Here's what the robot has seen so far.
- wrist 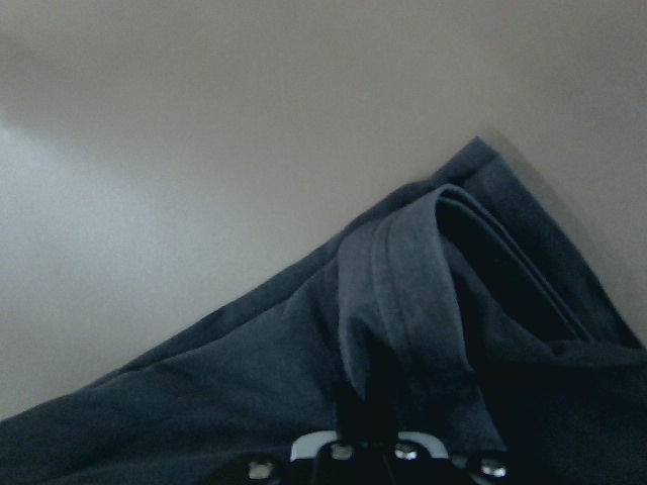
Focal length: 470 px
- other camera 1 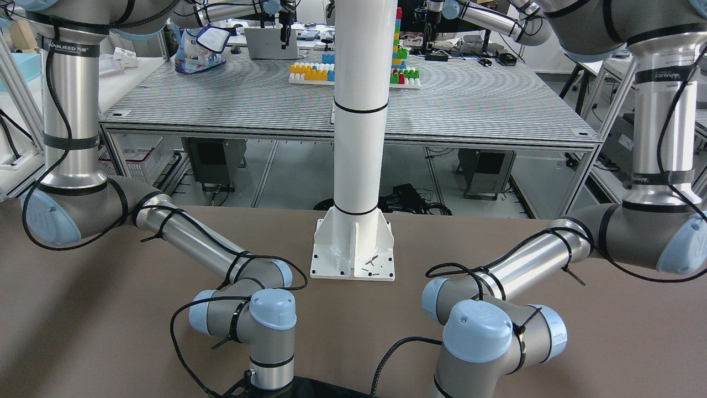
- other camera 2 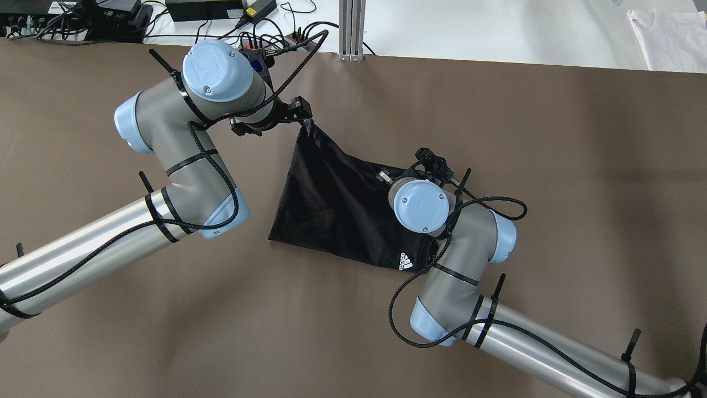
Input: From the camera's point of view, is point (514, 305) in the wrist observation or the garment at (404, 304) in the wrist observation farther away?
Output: point (514, 305) in the wrist observation
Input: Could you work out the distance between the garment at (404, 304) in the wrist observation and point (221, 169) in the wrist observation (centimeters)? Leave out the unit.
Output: 13.2
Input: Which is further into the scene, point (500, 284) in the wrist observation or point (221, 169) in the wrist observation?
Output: point (221, 169) in the wrist observation
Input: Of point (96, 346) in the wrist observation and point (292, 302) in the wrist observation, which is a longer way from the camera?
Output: point (96, 346) in the wrist observation
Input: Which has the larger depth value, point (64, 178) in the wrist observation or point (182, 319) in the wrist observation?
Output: point (64, 178) in the wrist observation
